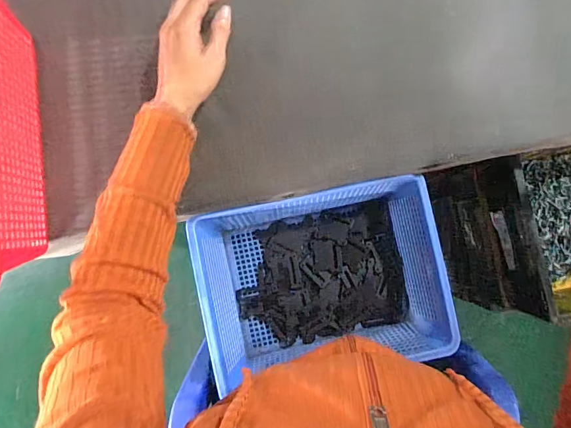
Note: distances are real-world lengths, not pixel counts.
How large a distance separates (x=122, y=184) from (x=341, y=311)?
0.340 m

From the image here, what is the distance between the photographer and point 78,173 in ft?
1.436

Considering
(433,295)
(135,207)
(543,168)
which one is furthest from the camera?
(543,168)

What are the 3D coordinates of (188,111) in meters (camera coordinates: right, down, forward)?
(-0.095, -0.101, 0.381)

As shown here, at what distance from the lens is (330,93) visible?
1.473 ft

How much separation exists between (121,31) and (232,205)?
23.8 cm

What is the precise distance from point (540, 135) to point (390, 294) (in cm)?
28.7

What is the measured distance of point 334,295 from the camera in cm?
54.6

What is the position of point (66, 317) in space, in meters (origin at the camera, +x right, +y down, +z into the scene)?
(-0.181, 0.086, 0.328)

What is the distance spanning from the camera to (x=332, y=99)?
1.473 feet

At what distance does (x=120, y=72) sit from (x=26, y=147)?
0.129 meters

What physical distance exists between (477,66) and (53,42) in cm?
49.4

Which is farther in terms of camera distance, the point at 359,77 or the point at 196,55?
the point at 359,77

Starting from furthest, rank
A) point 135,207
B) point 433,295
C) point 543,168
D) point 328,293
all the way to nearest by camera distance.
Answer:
point 543,168
point 328,293
point 433,295
point 135,207

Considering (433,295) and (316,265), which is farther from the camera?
(316,265)

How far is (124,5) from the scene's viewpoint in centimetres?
44.9

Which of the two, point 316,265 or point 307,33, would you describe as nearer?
point 307,33

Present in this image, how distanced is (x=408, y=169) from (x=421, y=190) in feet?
0.133

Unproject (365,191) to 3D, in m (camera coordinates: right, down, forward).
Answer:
(0.117, -0.032, 0.546)

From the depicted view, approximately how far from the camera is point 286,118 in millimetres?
446

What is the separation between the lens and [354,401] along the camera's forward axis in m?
0.262

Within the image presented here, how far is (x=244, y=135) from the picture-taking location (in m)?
0.441

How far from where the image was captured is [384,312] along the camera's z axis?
21.65 inches
